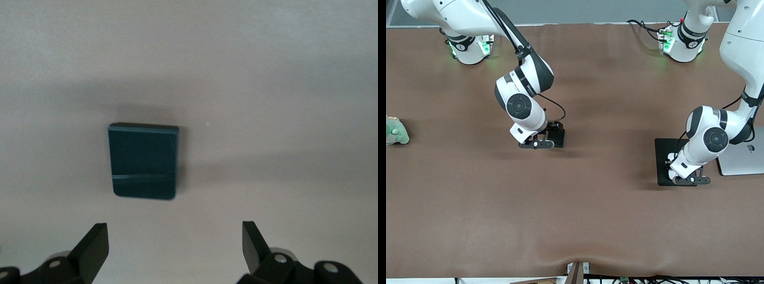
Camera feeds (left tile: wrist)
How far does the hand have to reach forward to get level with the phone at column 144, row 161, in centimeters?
Looks like 7.9 centimeters.
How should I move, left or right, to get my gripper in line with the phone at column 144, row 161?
Left, as far as I can tell.
